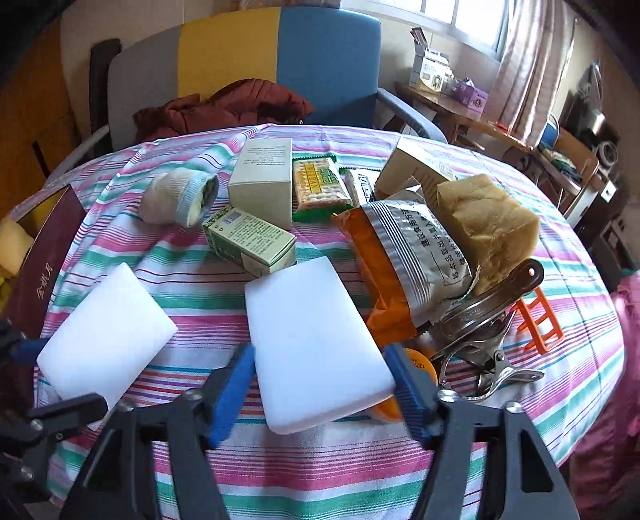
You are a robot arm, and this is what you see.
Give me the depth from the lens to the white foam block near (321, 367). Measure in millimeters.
105 mm.

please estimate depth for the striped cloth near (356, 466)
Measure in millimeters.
106 mm.

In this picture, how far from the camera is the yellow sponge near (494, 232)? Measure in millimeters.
123 mm.

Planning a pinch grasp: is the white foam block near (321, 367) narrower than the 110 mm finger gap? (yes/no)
Yes.

